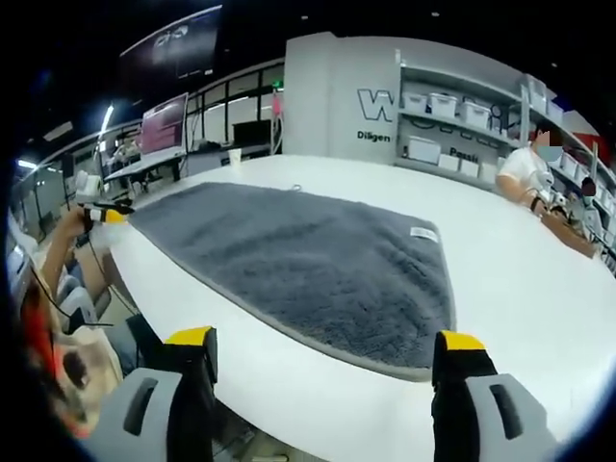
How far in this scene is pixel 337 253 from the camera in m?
0.270

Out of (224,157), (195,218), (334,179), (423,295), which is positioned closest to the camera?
(423,295)

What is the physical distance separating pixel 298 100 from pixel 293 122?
1.179 ft

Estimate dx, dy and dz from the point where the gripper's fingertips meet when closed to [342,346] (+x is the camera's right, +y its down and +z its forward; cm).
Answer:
(0.8, 3.5, 2.6)

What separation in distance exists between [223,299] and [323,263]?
127mm

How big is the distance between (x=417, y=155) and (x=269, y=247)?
7.637ft

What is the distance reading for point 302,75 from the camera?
2237 mm

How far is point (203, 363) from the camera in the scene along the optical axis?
65 mm

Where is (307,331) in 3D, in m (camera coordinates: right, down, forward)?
(-0.011, 0.082, 0.168)

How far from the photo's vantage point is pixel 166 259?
0.246 meters

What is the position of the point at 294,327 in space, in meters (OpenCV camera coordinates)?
(-0.023, 0.080, 0.171)

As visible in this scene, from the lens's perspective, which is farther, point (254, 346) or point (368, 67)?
point (368, 67)

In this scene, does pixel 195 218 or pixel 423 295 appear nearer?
pixel 423 295

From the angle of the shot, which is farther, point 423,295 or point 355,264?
point 355,264

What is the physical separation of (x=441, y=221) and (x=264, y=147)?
2.930 m

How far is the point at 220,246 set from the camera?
27.6 centimetres

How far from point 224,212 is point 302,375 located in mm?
353

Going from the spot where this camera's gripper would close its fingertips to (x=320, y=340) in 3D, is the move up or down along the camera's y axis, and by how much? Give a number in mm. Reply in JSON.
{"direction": "down", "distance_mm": 31}

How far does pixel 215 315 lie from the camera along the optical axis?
17.5cm

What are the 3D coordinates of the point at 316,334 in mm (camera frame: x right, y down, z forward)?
(-3, 83, 165)

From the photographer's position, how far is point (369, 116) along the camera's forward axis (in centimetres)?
235.4

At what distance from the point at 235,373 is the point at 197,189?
0.594 meters

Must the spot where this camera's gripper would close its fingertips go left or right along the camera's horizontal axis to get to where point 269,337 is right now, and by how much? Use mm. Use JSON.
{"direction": "left", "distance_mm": 56}

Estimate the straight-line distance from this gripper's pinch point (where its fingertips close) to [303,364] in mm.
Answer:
51

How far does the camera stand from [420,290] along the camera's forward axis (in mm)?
207

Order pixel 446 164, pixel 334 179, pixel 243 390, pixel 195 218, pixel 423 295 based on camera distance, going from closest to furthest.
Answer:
pixel 243 390 < pixel 423 295 < pixel 195 218 < pixel 334 179 < pixel 446 164

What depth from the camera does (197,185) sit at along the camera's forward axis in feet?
1.930
